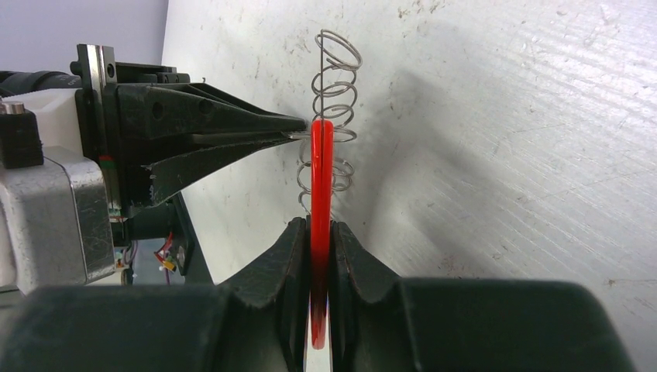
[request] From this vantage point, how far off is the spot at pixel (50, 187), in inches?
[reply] 3.8 in, roughly.
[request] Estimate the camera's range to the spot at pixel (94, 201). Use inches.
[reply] About 4.1 in from the camera.
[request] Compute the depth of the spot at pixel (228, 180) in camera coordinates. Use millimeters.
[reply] 366 mm or so.
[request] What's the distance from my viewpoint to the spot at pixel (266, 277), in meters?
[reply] Its depth is about 0.082 m.
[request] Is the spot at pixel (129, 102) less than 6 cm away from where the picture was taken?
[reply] No.
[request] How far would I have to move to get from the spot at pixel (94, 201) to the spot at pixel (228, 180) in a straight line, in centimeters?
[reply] roughly 26.3 cm
